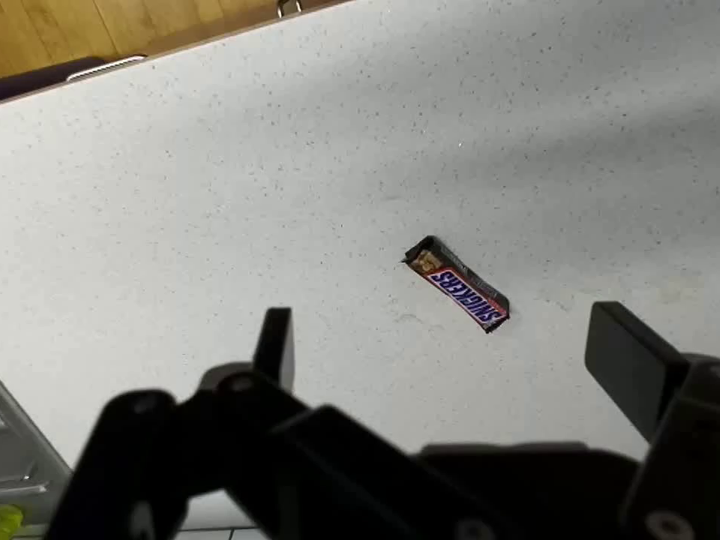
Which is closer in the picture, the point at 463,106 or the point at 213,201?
the point at 463,106

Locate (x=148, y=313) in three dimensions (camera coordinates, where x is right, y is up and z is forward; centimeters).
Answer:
(-23.0, -4.7, 58.9)

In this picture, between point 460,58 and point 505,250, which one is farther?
point 505,250

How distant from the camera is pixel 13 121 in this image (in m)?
0.49

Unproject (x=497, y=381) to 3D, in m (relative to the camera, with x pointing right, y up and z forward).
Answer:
(0.143, -0.117, 0.582)

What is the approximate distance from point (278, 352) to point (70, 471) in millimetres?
795

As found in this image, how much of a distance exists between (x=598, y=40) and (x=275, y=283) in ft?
1.12

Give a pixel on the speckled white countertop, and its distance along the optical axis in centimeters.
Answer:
(190,210), 51.3 centimeters

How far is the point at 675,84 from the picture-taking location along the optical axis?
410 millimetres

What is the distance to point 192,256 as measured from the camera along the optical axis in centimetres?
54.2

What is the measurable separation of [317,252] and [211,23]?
3.769 ft

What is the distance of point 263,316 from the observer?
1.877ft

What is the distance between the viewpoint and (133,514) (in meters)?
0.08

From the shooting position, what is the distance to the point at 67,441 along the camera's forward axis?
0.73 metres

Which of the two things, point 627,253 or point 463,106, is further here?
point 627,253

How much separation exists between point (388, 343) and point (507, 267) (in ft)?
0.48

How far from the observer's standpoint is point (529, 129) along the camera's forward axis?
1.438 ft

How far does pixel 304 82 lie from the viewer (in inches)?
17.22
